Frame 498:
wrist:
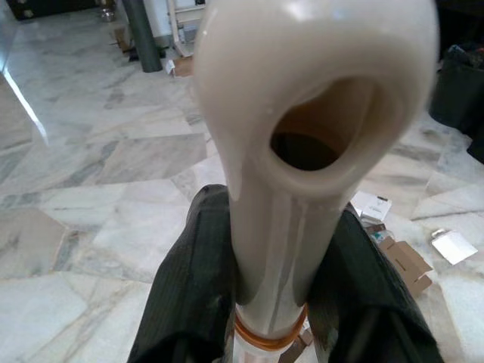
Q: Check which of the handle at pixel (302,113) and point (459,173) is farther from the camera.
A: point (459,173)
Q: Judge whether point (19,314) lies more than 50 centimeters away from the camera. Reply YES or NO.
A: YES
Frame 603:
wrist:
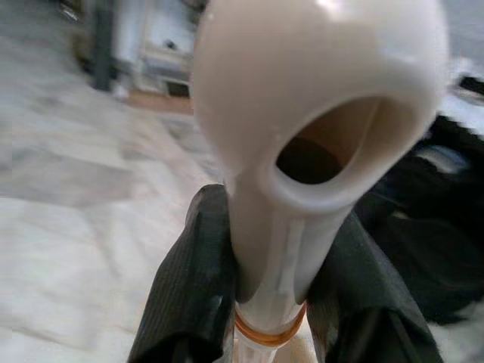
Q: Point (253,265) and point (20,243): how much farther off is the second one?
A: approximately 83.3 centimeters
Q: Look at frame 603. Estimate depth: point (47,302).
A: approximately 81.6 centimeters
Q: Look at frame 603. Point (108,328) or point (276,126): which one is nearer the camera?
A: point (276,126)
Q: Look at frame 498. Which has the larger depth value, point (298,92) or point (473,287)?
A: point (473,287)
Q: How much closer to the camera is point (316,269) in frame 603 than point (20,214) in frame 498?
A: 103.3 centimeters
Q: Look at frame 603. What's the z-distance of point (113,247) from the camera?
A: approximately 98.6 centimeters
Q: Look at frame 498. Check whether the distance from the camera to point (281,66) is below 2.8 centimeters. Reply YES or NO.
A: NO
